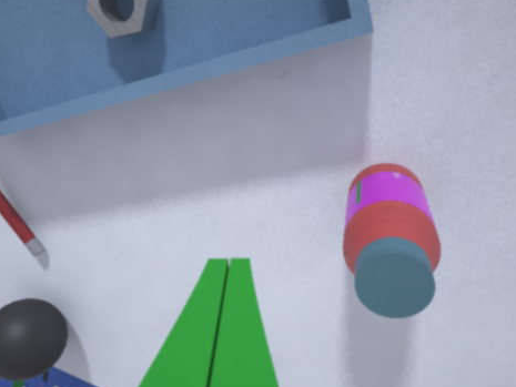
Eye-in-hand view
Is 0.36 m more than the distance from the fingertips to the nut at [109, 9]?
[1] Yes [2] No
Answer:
1
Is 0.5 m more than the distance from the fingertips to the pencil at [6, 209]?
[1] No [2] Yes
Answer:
2
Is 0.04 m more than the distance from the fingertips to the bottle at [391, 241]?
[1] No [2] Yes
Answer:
1
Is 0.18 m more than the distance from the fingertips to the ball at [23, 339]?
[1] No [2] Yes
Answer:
1
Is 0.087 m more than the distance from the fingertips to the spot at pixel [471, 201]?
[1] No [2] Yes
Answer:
1
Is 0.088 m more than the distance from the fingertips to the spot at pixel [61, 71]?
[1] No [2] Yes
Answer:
1
